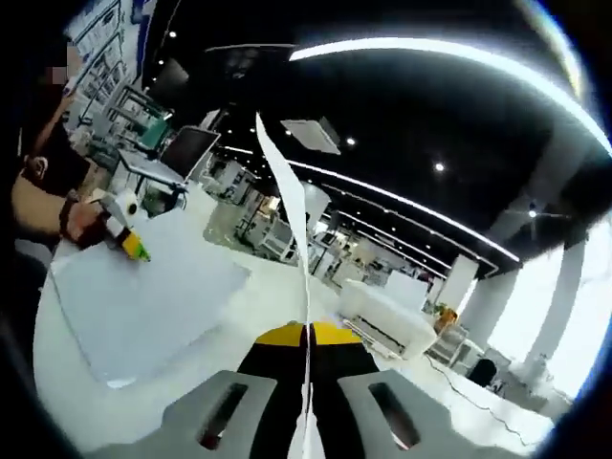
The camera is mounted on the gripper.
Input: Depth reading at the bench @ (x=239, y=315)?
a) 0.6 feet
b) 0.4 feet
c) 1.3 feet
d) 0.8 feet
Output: c
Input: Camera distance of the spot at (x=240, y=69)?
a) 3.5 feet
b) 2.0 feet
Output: b
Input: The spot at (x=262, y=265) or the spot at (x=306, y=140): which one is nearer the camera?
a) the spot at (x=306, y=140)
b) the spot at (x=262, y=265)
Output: b
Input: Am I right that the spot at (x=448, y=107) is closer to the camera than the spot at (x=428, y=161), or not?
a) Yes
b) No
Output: a
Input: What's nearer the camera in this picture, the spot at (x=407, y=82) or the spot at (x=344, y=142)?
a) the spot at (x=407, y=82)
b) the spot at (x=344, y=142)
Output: a
